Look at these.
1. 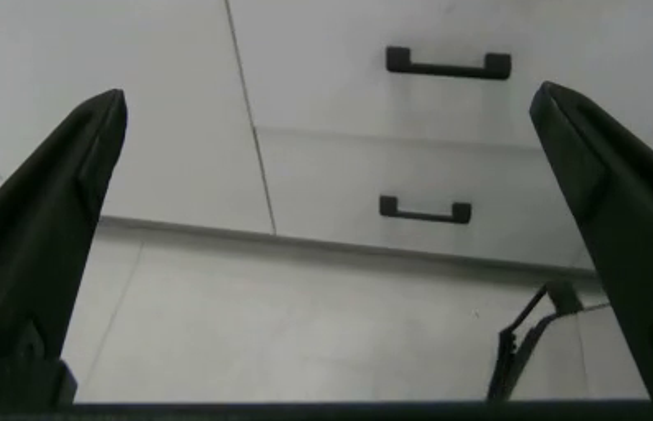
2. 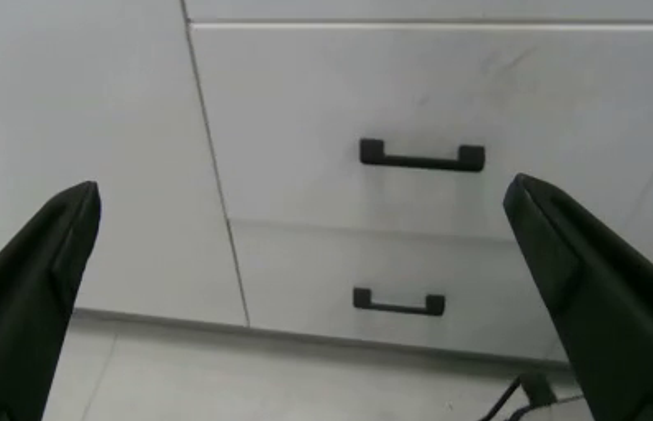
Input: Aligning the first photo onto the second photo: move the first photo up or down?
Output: down
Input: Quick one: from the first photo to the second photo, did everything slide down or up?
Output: down
